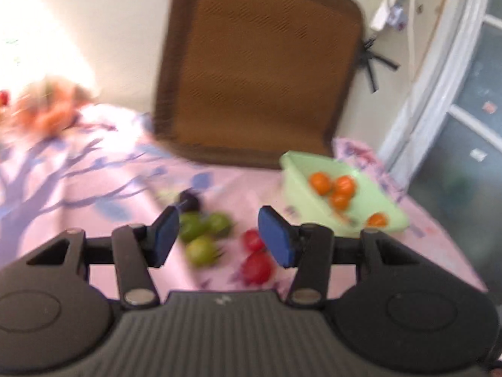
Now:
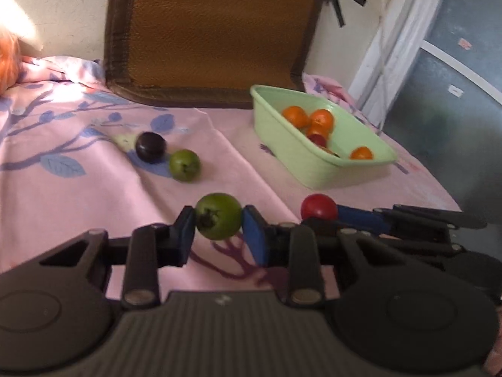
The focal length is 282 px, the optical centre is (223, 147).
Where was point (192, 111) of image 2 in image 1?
[229, 170]
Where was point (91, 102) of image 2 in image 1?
[140, 153]
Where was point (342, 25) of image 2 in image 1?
[374, 91]
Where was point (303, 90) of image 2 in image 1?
[332, 154]
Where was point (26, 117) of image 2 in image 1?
[81, 160]
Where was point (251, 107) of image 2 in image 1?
[282, 170]
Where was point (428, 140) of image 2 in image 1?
[450, 203]
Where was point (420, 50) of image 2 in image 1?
[447, 114]
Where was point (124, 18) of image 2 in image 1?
[174, 78]
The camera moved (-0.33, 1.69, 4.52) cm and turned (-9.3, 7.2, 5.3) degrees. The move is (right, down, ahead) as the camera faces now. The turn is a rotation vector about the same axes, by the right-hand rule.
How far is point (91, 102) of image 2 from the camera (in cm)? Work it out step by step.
Same point in image 1: (140, 153)
Lens distortion: too large to triangulate
Estimated depth: about 31.3 cm
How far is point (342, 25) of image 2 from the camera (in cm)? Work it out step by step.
Same point in image 1: (374, 91)
Lens distortion: too large to triangulate
Estimated depth: about 56.5 cm
